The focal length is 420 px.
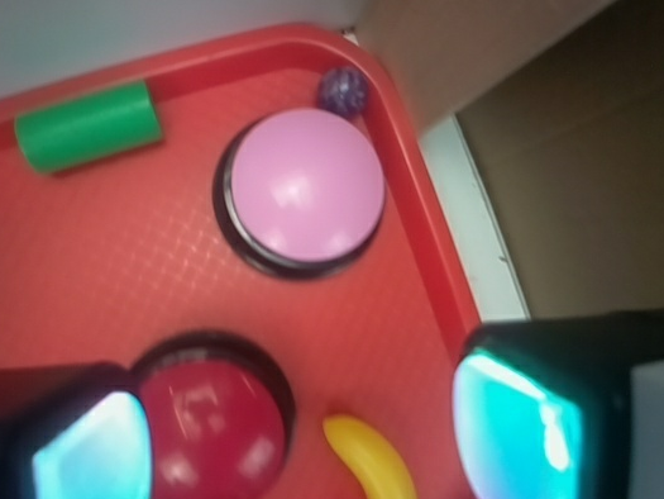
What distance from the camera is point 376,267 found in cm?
22.8

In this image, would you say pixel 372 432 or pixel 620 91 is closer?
pixel 620 91

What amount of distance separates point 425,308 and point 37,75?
8.87 inches

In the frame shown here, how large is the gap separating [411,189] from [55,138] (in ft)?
0.565

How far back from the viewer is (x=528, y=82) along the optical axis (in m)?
0.198

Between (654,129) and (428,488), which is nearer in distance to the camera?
(654,129)

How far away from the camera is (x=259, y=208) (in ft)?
0.591

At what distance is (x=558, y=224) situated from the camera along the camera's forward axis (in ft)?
0.701

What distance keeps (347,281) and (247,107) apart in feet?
0.354

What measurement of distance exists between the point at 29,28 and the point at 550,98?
226 millimetres

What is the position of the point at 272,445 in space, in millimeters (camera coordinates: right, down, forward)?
(-25, 82, 173)

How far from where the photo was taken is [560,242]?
21.6 centimetres

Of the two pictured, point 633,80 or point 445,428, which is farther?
point 445,428

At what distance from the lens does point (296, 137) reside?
0.185 meters

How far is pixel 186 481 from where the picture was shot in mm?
159

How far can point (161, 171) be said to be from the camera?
20.7 centimetres

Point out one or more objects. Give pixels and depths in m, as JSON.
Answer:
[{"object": "yellow banana", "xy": [377, 473], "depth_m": 0.192}, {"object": "red tray", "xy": [423, 222], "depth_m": 0.221}, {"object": "green cylinder", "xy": [89, 124], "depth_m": 0.176}, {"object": "red button", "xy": [208, 435], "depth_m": 0.162}, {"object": "pink button", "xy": [301, 186], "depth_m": 0.182}]

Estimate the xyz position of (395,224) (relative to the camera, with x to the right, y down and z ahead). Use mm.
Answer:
(35, -13, 232)
